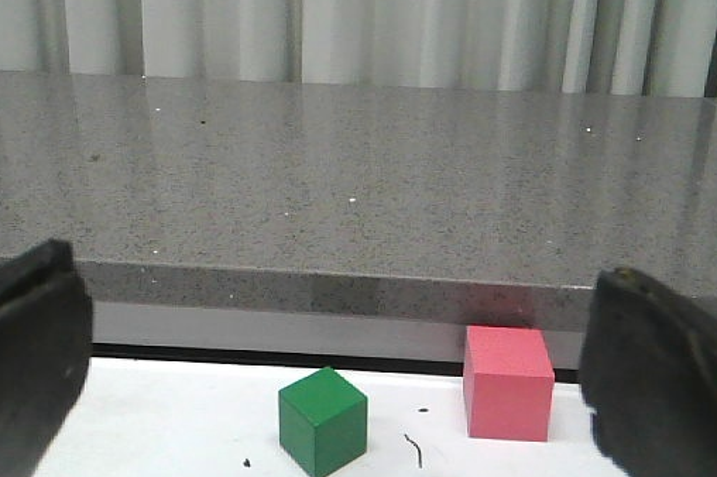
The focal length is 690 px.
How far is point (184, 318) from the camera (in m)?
0.609
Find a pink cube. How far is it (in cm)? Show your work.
Position in the image: (508, 373)
Edge pixels: (505, 437), (511, 329)
Span in the image = sqrt((511 - 505)^2 + (437 - 329)^2) = 108 px
Actual span ≈ 8.1 cm
Distance = focal length * actual span / span in the image = 690 * 8.1 / 108 = 51.8 cm
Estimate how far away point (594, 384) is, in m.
0.097
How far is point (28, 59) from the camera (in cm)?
124.5
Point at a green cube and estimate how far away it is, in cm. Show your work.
Position in the image: (322, 409)
Edge pixels: (283, 445), (365, 395)
Span in the image = sqrt((365 - 283)^2 + (445 - 395)^2) = 96 px
Actual span ≈ 7.2 cm
Distance = focal length * actual span / span in the image = 690 * 7.2 / 96 = 51.8 cm
